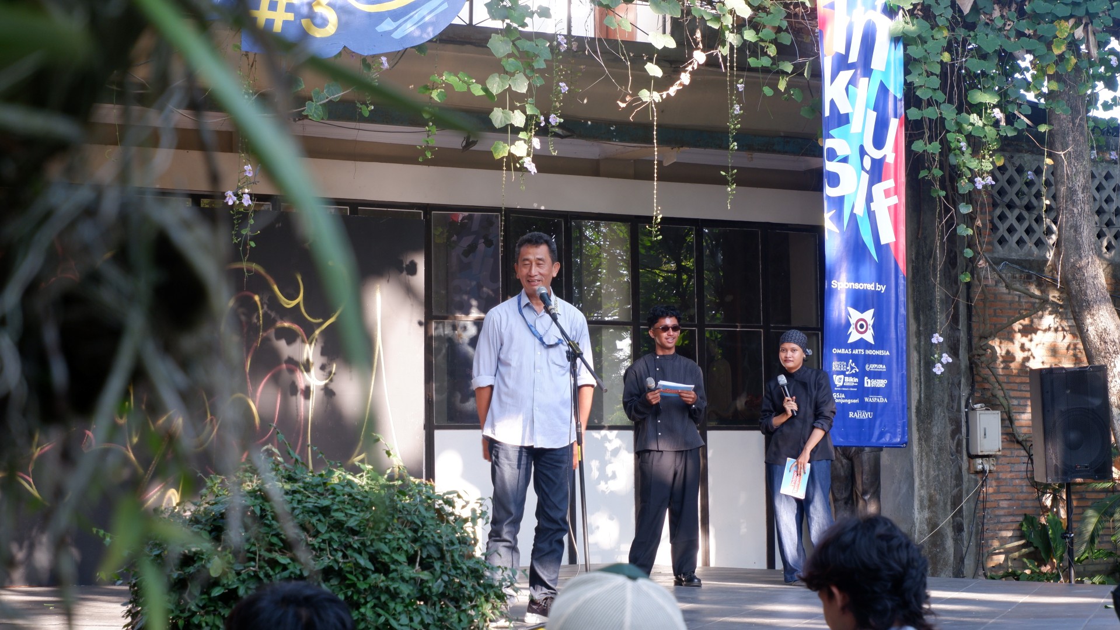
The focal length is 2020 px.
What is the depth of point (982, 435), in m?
16.142
